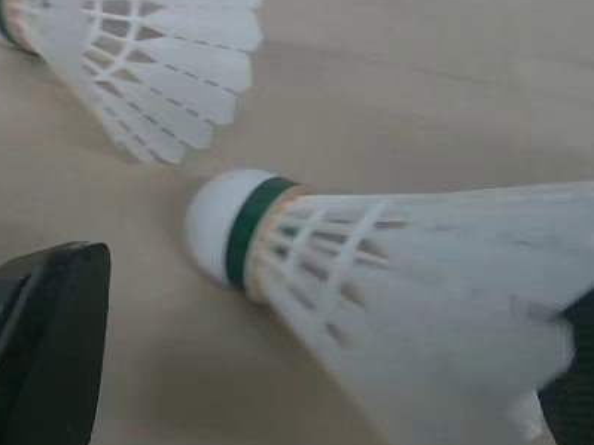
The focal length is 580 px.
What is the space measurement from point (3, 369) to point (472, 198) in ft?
0.24

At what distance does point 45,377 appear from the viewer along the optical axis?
6.5cm

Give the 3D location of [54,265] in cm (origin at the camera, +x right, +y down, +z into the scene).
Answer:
(-3.2, 0.6, 7.4)

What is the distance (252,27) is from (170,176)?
0.05 metres

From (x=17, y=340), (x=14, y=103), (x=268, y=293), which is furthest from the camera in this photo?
(x=14, y=103)

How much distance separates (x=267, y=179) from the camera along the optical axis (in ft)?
0.38

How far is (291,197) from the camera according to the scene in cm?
11.1

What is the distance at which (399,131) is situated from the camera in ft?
0.51

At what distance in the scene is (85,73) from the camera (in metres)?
0.14

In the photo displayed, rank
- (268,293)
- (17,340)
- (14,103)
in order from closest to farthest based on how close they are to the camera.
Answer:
(17,340), (268,293), (14,103)

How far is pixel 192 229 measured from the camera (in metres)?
0.12

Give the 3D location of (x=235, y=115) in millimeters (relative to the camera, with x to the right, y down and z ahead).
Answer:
(-16, -27, 148)

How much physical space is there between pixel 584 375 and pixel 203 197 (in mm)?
73

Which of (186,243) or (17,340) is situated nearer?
(17,340)

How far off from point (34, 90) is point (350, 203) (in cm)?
9.4

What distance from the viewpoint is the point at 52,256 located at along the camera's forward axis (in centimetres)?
7.6

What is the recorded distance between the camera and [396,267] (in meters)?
0.10

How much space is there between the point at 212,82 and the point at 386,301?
0.09 m

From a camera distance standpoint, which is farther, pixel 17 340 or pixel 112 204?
pixel 112 204

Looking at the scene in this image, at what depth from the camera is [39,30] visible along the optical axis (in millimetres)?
142

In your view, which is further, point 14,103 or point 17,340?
point 14,103

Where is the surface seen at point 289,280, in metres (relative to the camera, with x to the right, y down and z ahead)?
(-0.002, 0.010, 0.101)

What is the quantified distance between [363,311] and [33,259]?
0.163ft
